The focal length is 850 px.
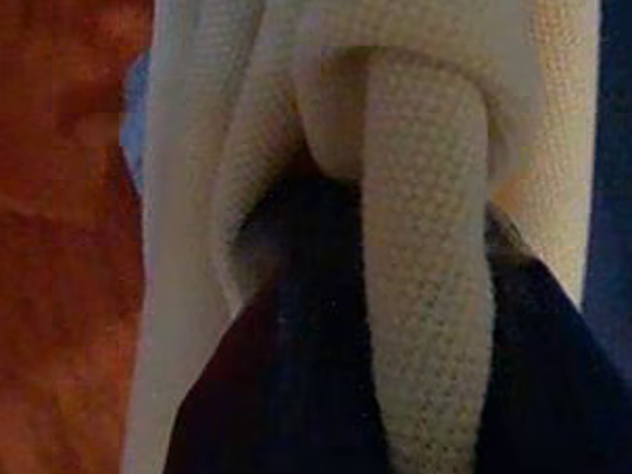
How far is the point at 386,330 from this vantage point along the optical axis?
6.1 cm

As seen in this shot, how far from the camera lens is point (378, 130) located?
63mm

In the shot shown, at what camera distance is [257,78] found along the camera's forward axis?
0.077 meters

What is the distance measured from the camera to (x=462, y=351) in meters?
0.061

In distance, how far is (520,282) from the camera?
66 mm

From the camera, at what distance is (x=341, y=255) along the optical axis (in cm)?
6.7

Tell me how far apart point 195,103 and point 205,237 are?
15 millimetres

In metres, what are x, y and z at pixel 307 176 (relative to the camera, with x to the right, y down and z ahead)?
(-0.001, -0.006, 0.078)

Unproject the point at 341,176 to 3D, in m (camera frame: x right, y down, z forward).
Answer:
(0.002, -0.006, 0.075)

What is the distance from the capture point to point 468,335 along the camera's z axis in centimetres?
6.1

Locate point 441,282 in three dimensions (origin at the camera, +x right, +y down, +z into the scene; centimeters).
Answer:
(0.9, 0.3, 6.1)

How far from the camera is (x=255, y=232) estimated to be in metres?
0.081

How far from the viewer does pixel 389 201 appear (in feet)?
0.203
